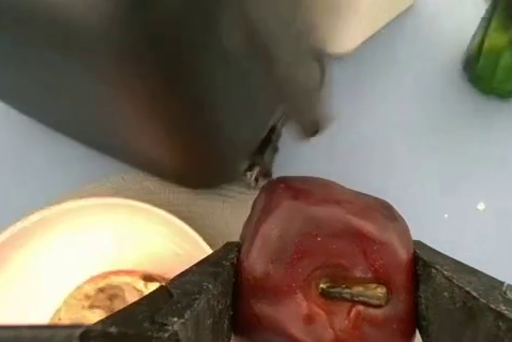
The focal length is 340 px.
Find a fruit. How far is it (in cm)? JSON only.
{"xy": [324, 326], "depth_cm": 8.8}
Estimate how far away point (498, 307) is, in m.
0.062
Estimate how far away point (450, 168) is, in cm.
27.2
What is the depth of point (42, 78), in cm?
17.7
